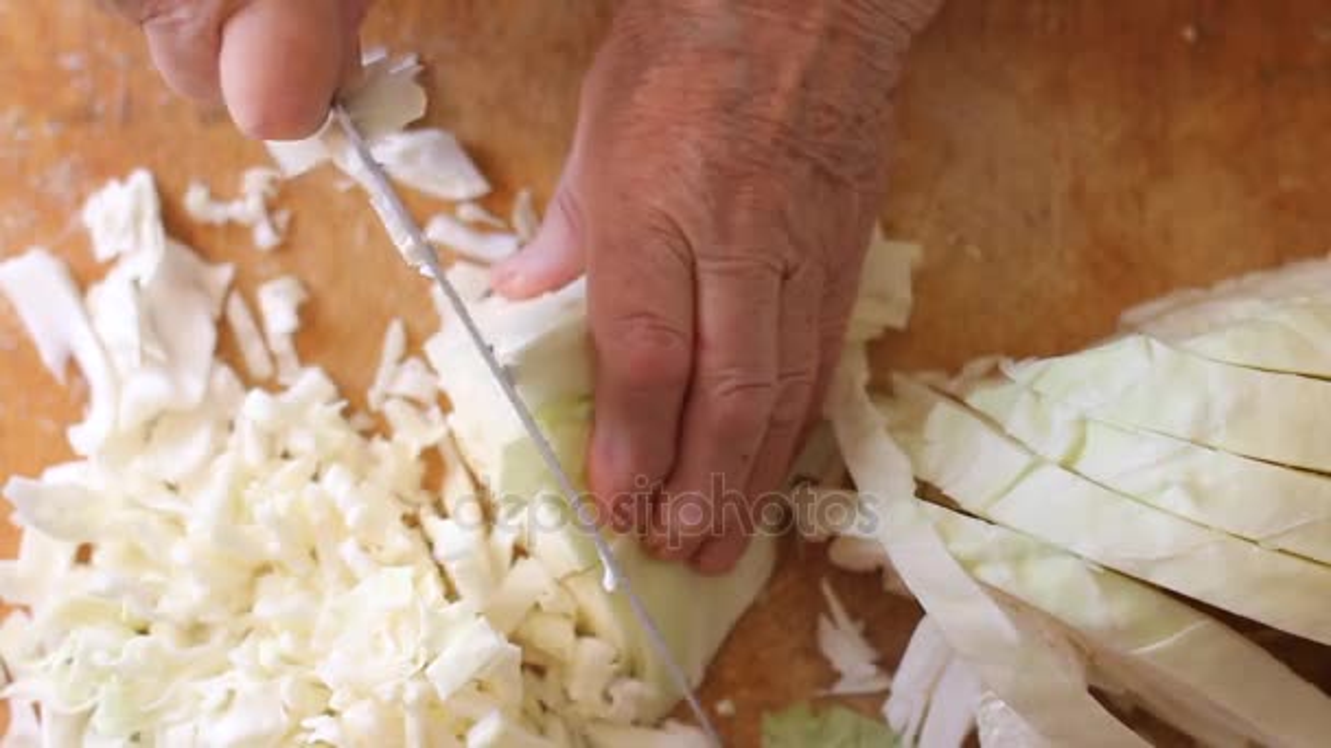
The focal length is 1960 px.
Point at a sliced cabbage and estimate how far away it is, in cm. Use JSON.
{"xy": [430, 162], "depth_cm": 53.6}
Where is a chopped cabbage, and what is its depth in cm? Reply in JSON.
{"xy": [244, 206], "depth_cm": 54.1}
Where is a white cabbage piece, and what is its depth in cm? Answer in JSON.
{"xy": [537, 499], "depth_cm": 49.5}
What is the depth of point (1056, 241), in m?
0.540
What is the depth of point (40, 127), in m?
0.546
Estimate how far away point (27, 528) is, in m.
0.520
